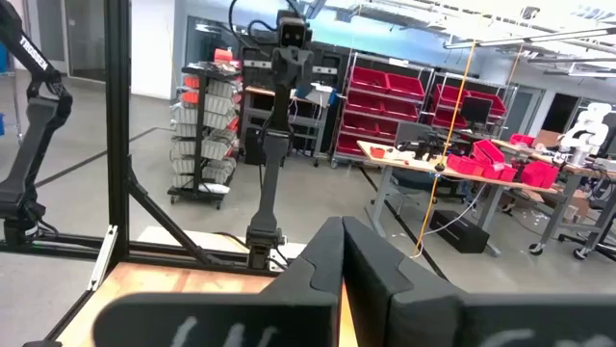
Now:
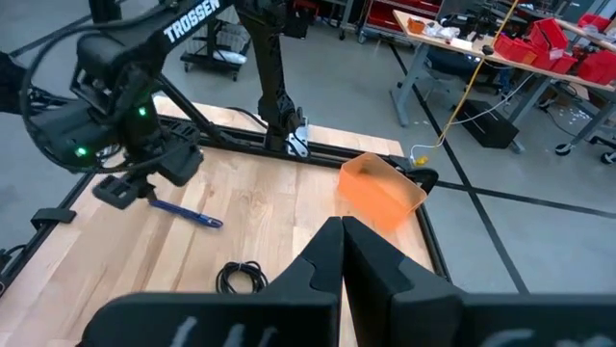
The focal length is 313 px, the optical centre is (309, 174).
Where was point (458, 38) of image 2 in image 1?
[415, 159]
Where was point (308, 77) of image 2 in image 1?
[287, 201]
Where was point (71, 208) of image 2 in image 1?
[58, 339]
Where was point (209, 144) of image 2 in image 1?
[196, 266]
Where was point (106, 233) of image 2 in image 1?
out of view
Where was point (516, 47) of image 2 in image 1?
[464, 163]
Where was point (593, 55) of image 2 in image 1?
[528, 165]
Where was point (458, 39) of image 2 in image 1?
[415, 159]
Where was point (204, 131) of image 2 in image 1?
[192, 255]
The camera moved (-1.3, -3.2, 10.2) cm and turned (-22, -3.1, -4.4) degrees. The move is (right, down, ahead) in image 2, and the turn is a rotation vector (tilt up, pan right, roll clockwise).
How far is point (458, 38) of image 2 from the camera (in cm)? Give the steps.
In image 1: (415, 159)
Lens distortion: small
Corrected for the turn = (415, 159) rotated by (22, 3.1, 4.4) degrees = (452, 38)
Parallax in x = 452 - 458 = -6 px, too small to triangulate
Estimated depth ≈ 240.9 cm
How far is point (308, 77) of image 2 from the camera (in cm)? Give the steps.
In image 1: (287, 201)
Lens distortion: small
Corrected for the turn = (287, 201) rotated by (22, 3.1, 4.4) degrees = (306, 77)
Parallax in x = 306 - 308 = -2 px, too small to triangulate
Estimated depth ≈ 309.0 cm
